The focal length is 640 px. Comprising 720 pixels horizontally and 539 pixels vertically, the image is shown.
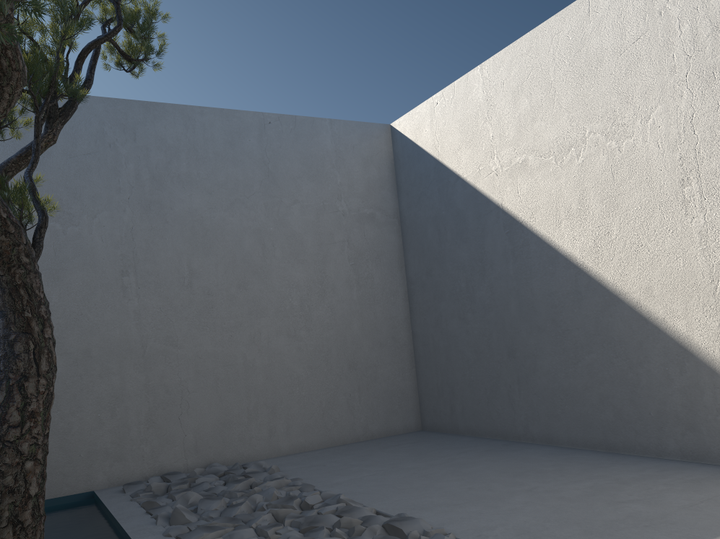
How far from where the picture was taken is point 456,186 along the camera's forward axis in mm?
5064

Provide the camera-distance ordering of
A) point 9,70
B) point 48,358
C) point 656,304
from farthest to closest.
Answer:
point 656,304 → point 48,358 → point 9,70

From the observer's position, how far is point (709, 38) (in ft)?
10.8

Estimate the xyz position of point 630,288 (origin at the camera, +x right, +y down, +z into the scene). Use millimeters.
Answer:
(1562, 109, 3689)

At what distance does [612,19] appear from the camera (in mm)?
3791

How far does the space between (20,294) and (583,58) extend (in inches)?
137

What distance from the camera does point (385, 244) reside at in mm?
5655

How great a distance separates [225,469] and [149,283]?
144 centimetres

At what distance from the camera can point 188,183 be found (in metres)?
4.88

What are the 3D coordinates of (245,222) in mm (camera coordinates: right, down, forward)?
(-895, -366, 5053)

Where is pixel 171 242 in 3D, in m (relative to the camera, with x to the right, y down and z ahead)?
(-1.39, -0.20, 4.75)

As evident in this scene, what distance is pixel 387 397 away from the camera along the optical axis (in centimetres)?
543

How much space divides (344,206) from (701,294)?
9.79 ft

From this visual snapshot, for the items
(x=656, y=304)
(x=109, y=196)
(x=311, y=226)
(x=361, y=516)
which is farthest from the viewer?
(x=311, y=226)

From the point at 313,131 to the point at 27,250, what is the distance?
157 inches

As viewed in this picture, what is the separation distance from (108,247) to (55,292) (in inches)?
18.7

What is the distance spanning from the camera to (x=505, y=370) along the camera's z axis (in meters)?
4.61

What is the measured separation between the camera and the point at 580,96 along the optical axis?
13.1ft

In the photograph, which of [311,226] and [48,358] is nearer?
[48,358]

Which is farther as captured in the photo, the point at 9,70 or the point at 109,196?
the point at 109,196

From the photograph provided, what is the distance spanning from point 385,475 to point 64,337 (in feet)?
7.69

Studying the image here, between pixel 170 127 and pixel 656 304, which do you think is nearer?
pixel 656 304

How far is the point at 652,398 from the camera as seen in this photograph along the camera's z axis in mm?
3565
